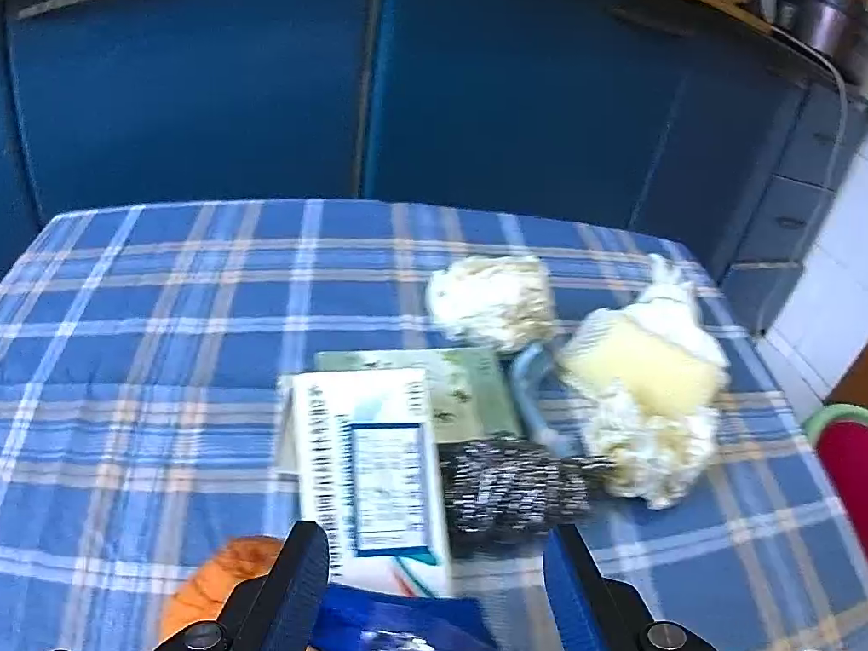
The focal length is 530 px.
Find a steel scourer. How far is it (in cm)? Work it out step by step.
Position in the image: (512, 487)
Edge pixels: (519, 438), (534, 537)
Size in pixels = sqrt((534 - 519)^2 + (537 - 438)^2) = 100 px
Physical size: about 3.9 cm
Depth = focal length * physical size / size in pixels = 530 * 3.9 / 100 = 20.7 cm
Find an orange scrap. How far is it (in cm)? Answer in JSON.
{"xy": [215, 582], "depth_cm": 15.7}
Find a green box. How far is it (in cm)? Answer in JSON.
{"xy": [452, 386], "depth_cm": 23.5}
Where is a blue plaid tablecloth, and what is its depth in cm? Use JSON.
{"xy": [111, 411], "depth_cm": 23.1}
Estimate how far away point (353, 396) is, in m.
0.191
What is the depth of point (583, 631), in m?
0.083
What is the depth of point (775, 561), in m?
0.219
